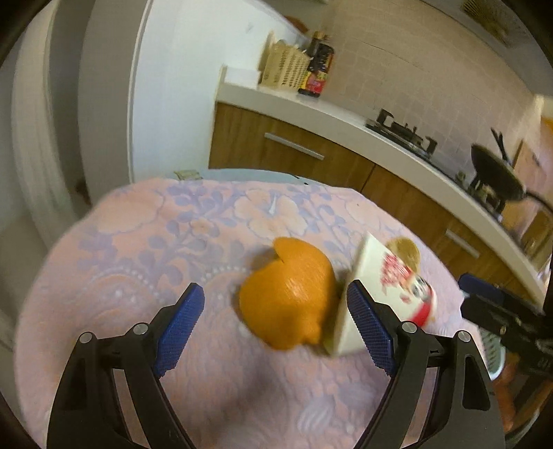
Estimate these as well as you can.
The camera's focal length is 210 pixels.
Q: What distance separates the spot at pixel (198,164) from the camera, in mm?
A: 523
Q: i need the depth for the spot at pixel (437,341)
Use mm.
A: 60
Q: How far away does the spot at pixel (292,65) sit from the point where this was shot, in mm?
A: 493
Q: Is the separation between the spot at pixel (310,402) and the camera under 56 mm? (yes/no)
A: No.
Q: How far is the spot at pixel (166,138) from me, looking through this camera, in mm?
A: 365
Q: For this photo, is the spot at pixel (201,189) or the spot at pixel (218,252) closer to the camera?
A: spot at pixel (218,252)
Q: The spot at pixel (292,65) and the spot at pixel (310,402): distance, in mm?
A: 705
